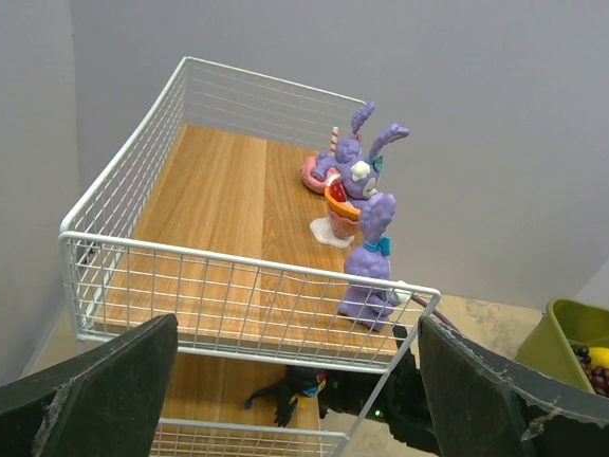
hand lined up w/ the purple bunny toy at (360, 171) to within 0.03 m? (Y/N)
N
